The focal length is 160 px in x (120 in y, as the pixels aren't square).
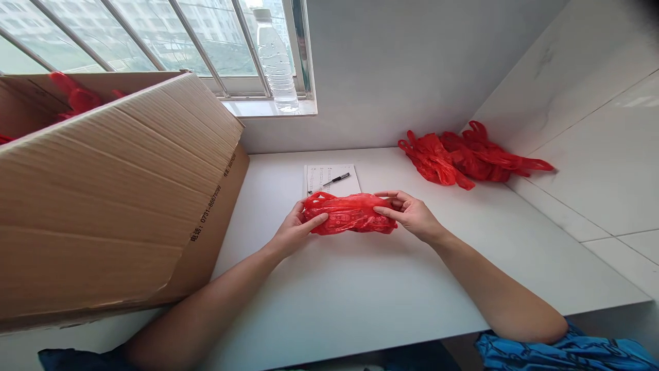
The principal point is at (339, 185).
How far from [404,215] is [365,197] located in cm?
8.0

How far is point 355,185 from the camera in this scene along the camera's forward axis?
454 mm

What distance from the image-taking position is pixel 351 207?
0.307 metres

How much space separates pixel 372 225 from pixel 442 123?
546 millimetres

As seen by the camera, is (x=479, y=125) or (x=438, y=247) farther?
(x=479, y=125)

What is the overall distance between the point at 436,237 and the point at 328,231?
17.8 cm

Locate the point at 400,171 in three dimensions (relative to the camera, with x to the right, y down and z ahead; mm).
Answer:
(192, -58, 512)

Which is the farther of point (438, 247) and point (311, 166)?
point (311, 166)

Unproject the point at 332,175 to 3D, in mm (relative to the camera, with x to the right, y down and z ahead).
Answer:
(-23, -37, 474)

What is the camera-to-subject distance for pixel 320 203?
318 mm

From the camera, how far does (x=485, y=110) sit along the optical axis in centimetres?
50.4

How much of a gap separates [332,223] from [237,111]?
2.032ft

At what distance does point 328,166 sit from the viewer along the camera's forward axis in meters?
0.508

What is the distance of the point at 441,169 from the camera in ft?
1.432

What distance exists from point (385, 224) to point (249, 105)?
655 mm

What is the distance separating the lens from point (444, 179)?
416 millimetres

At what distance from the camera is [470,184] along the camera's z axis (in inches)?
16.02

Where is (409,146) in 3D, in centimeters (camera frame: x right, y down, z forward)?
(23.7, -17.4, 55.1)

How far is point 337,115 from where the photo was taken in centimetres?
49.7

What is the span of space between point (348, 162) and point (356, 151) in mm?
73
